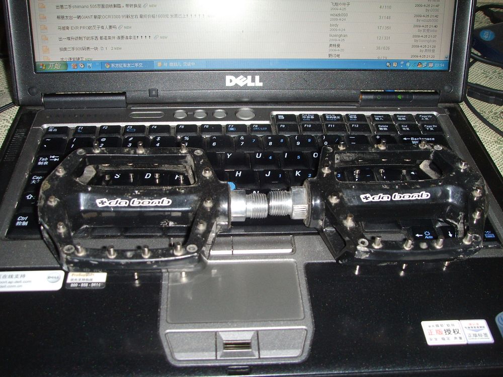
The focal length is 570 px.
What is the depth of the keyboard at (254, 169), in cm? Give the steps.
Edge pixels: (18, 200), (437, 116)
Actual size ≈ 27.6 cm
Apparent size = √((437 − 18)² + (200 − 116)²) = 427 px
Distance from the camera = focal length × actual size ÷ apparent size = 570 × 27.6 ÷ 427 = 36.8 cm
